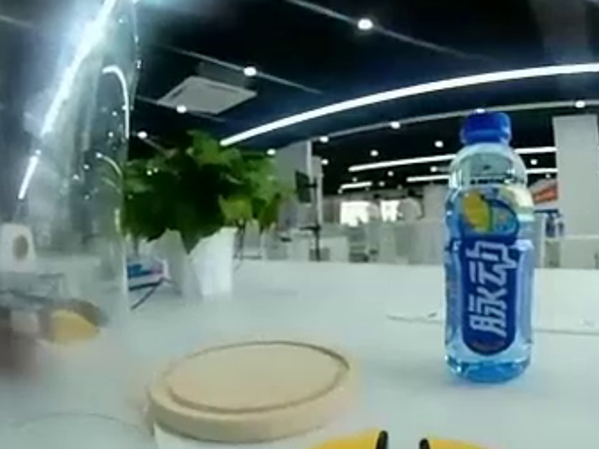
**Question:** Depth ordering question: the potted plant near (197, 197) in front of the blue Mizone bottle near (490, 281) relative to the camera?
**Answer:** no

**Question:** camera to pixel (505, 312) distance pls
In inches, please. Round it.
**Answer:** about 9 inches

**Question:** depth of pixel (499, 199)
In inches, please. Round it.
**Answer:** about 9 inches

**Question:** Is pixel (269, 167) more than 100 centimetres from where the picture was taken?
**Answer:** no

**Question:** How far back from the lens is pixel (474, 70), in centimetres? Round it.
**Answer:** about 350 centimetres

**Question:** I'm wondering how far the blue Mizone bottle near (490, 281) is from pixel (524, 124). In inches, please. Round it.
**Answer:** about 198 inches

